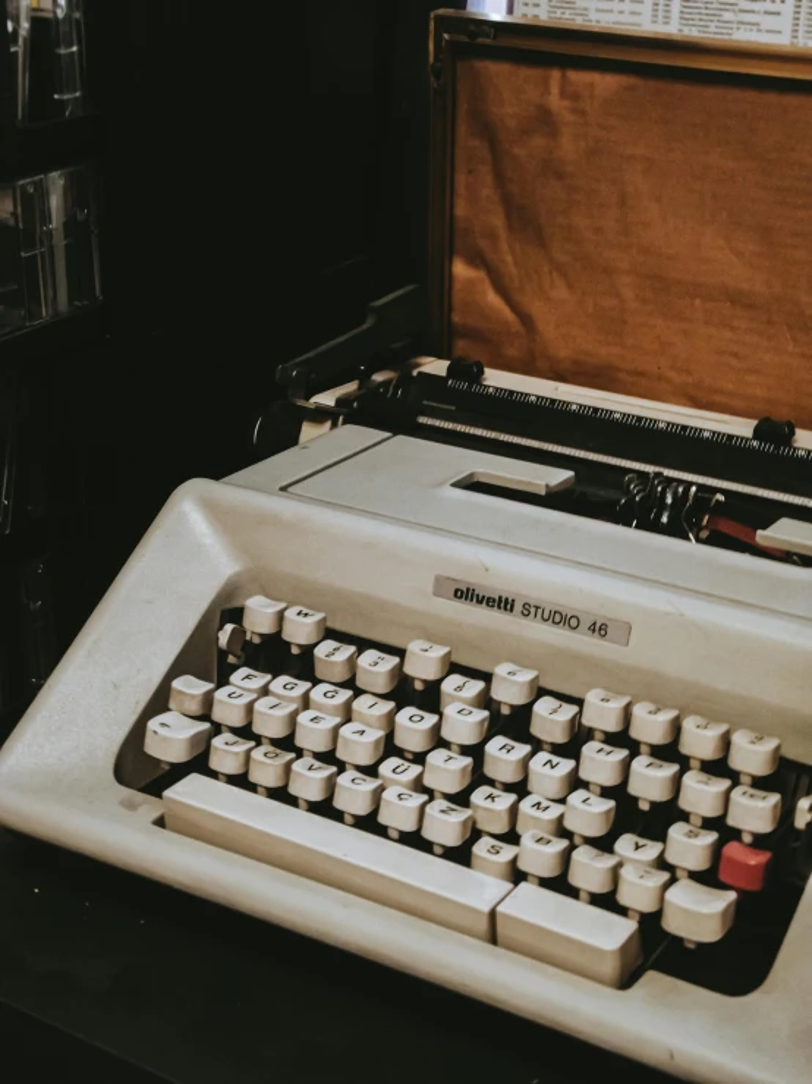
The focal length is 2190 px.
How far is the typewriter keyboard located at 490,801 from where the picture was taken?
84.2cm.

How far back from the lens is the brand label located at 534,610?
88.6cm.

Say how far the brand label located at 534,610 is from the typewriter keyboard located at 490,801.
8.6cm.

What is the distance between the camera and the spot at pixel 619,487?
99.9cm.

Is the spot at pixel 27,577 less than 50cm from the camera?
No.

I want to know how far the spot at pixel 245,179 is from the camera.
111.7cm.

